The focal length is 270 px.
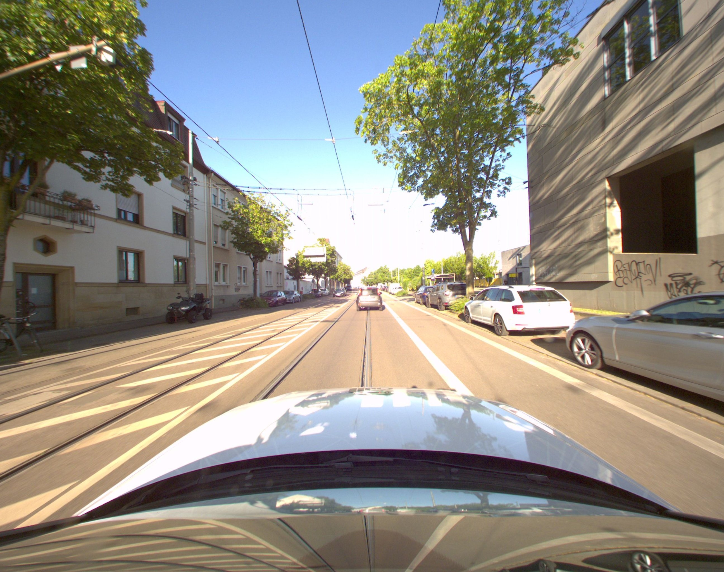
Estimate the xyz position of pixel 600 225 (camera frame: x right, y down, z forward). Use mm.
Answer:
(9167, -2267, 10644)

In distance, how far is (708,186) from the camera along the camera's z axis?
7375 mm

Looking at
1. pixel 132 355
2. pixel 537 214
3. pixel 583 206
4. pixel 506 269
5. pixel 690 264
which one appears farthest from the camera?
pixel 506 269

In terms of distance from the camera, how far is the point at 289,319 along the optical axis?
44.3 ft

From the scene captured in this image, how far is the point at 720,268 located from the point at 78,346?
1837 centimetres

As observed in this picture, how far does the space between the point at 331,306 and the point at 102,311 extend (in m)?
12.8

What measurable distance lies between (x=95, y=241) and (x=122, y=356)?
906 centimetres

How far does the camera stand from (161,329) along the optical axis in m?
11.4

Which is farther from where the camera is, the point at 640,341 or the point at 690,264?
the point at 690,264

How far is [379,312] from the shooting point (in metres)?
15.7

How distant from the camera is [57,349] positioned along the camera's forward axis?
7.50m

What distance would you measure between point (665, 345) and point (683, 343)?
22 cm

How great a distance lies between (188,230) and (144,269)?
15.1 ft

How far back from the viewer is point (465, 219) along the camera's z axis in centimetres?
1224

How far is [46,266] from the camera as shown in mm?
10283

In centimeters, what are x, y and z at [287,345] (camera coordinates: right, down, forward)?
(-210, 160, 718)

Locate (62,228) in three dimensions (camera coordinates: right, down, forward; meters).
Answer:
(-11.65, -2.09, 10.35)

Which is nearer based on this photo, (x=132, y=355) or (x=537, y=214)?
(x=132, y=355)

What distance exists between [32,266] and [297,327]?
32.0 feet

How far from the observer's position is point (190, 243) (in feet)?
51.3

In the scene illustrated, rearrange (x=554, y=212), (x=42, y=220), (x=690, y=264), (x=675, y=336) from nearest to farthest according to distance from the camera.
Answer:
(x=675, y=336), (x=690, y=264), (x=42, y=220), (x=554, y=212)

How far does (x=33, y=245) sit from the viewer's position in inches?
386

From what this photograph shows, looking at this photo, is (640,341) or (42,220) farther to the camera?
(42,220)
